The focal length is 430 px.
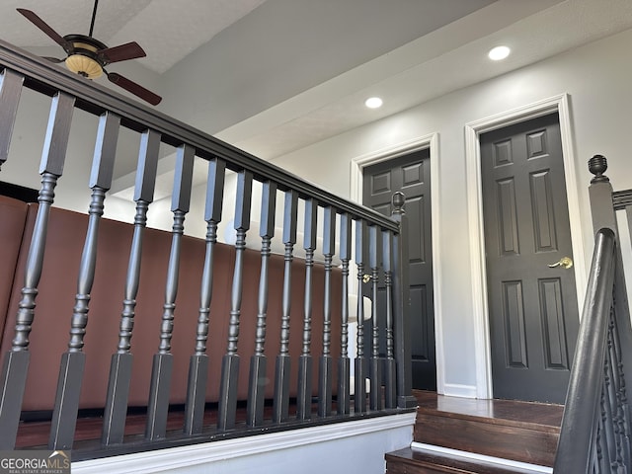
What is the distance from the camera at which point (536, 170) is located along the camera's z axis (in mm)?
3152

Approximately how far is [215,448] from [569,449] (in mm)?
861

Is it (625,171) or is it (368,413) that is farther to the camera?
(625,171)

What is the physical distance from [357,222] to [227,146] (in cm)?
78

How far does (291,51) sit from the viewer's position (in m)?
3.72

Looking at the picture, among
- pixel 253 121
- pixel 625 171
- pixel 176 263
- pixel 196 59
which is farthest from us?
pixel 196 59

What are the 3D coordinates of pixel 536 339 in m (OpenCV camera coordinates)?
(1.49, 0.69, 2.92)

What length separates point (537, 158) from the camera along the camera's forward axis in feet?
10.4

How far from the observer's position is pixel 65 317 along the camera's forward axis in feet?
4.00

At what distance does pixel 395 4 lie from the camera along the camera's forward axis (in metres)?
2.97

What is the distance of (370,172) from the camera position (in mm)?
4191

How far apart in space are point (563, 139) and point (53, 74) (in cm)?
304

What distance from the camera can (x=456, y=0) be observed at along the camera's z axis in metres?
2.57

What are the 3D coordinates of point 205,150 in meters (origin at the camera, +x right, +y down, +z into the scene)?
(-0.34, -0.27, 1.33)

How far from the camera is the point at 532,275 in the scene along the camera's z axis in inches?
119

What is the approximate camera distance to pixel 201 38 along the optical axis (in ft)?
16.1

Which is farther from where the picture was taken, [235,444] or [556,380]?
[556,380]

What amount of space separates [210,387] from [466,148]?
9.13ft

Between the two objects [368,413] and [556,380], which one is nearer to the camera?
[368,413]

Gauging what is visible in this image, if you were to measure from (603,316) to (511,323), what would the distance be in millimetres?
1874

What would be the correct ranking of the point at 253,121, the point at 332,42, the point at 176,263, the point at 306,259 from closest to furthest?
the point at 176,263, the point at 306,259, the point at 332,42, the point at 253,121

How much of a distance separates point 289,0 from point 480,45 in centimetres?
186

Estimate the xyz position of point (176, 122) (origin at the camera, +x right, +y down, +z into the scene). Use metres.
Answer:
(-0.41, -0.33, 1.26)
